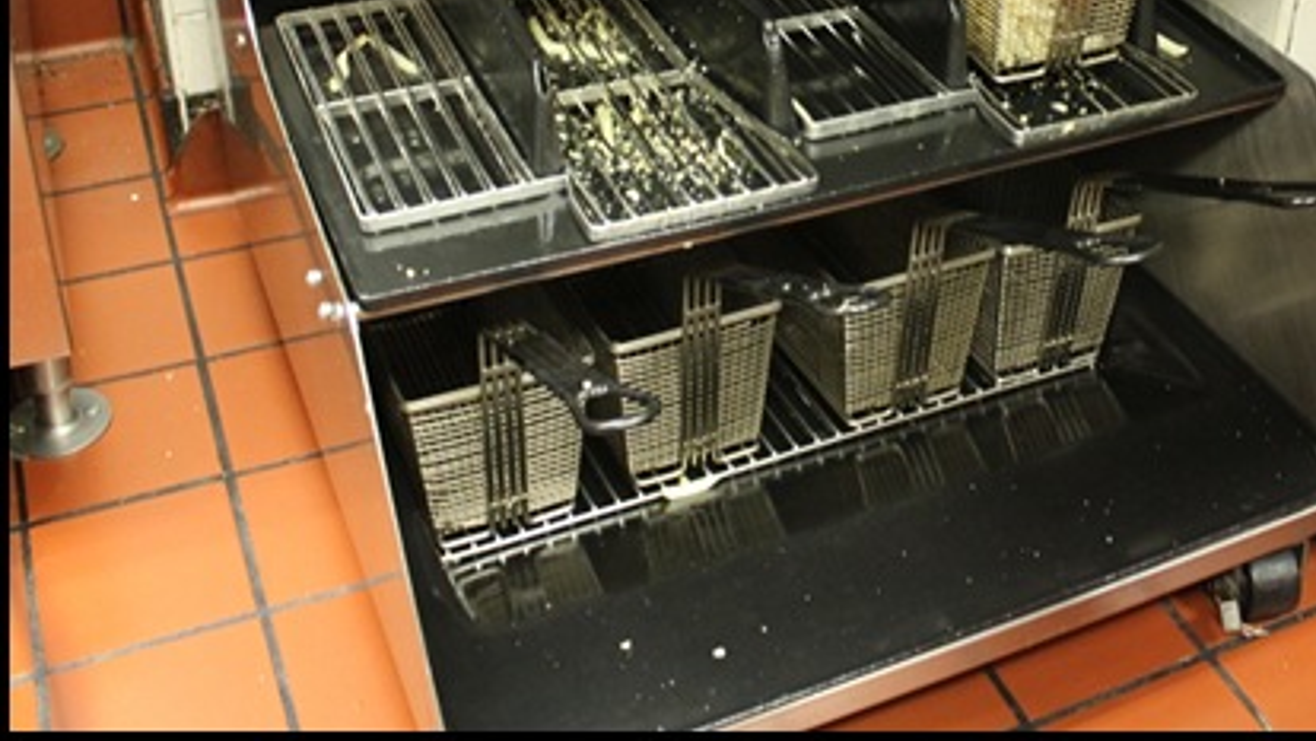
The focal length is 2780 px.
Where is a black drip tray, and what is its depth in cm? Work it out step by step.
Position in the image: (878, 542)
Edges: (440, 675), (1298, 427)
Span in pixels = √((1298 − 440)² + (675 − 427)²) = 893 px
Physical span ≈ 68.1 cm
Depth = focal length × physical span / span in pixels = 2780 × 68.1 / 893 = 212.0 cm
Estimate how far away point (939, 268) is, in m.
2.18
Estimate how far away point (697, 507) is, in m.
2.15
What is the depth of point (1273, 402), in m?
2.28
